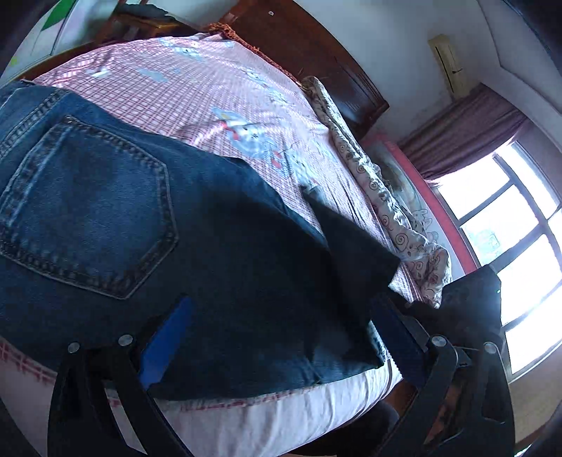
Comparing the point at (253, 121) and the point at (127, 254), the more distant object is the point at (253, 121).
Comparing the point at (355, 159) and the point at (430, 215), the more distant object is the point at (430, 215).
Comparing the point at (412, 201) and the point at (245, 265), the more distant object is the point at (412, 201).
The estimated distance from the point at (430, 215) to the point at (127, 254) is 168.5 centimeters.
